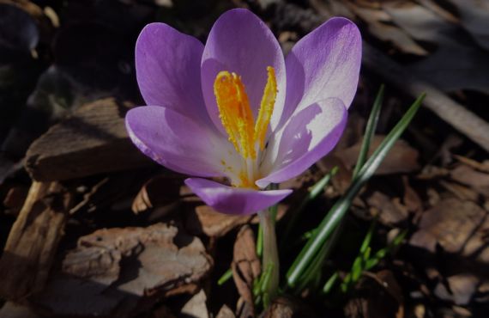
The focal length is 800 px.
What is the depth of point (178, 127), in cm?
16.8
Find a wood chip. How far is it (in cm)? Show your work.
Position in the image: (85, 144)
Opposite edges: (26, 164), (126, 131)
Size in pixels = √((126 − 26)² + (164 − 131)²) = 105 px
Real size ≈ 2.8 cm
Distance = focal length × real size / size in pixels = 800 × 2.8 / 105 = 21.3 cm
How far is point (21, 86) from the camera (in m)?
0.235
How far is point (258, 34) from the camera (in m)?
0.174
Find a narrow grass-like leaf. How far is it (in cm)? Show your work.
Position in the image: (358, 166)
Opposite edges: (301, 288), (383, 87)
Size in pixels = √((383 − 301)² + (288 − 87)²) = 217 px
Real size ≈ 5.3 cm
Distance = focal length × real size / size in pixels = 800 × 5.3 / 217 = 19.5 cm
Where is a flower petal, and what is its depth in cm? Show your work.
Position in the image: (243, 59)
Opposite edges: (232, 9), (272, 129)
Size in pixels = √((272 − 232)² + (129 − 9)²) = 126 px
Real size ≈ 2.7 cm
Distance = focal length × real size / size in pixels = 800 × 2.7 / 126 = 17.1 cm
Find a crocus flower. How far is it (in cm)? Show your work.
Position in the image: (243, 105)
Opposite edges: (128, 127), (356, 82)
Size in pixels = √((356 − 128)² + (127 − 82)²) = 232 px
Real size ≈ 4.9 cm
Distance = focal length × real size / size in pixels = 800 × 4.9 / 232 = 16.9 cm
